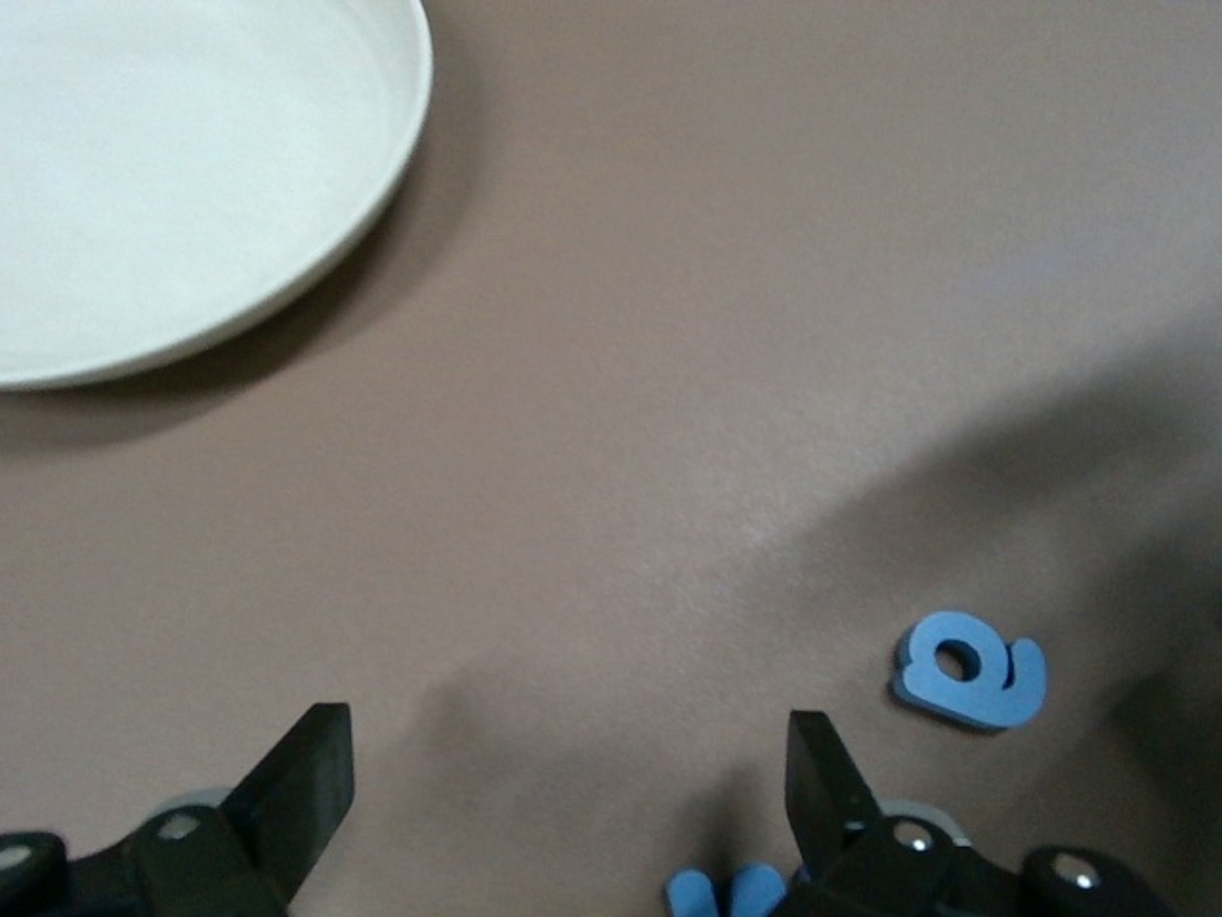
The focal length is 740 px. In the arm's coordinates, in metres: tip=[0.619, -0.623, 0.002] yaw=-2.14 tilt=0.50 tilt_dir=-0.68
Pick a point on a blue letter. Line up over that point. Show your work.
Blue letter: at (970, 669)
Where the gripper would land: (570, 748)
Error right in the picture ≈ 0.098 m
Error up in the picture ≈ 0.016 m
Picture right, in the arm's axes = (cos(yaw), sin(yaw)) = (cos(-2.14), sin(-2.14)) = (-0.539, -0.842)
Picture up, in the arm's axes = (-sin(yaw), cos(yaw)) = (0.842, -0.539)
Move = error right · picture right + error up · picture up = 0.098 · (-0.539, -0.842) + 0.016 · (0.842, -0.539) = (-0.039, -0.091) m
Goal = tip + move = (0.619, -0.623) + (-0.039, -0.091) = (0.580, -0.714) m
Length of the move = √((-0.039)² + (-0.091)²) = 0.099 m
Lined up before moving (within 0.02 m)? 0.099 ≥ 0.02, so no
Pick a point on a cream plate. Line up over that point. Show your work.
Cream plate: at (172, 172)
Where the gripper would land: (570, 748)
Error right in the picture ≈ -0.123 m
Error up in the picture ≈ 0.165 m
Picture right, in the arm's axes = (cos(yaw), sin(yaw)) = (cos(-2.14), sin(-2.14)) = (-0.539, -0.842)
Picture up, in the arm's axes = (-sin(yaw), cos(yaw)) = (0.842, -0.539)
Move = error right · picture right + error up · picture up = -0.123 · (-0.539, -0.842) + 0.165 · (0.842, -0.539) = (0.205, 0.015) m
Goal = tip + move = (0.619, -0.623) + (0.205, 0.015) = (0.824, -0.608) m
Length of the move = √(0.205² + 0.015²) = 0.206 m
Lined up before moving (within 0.02 m)? 0.206 ≥ 0.02, so no
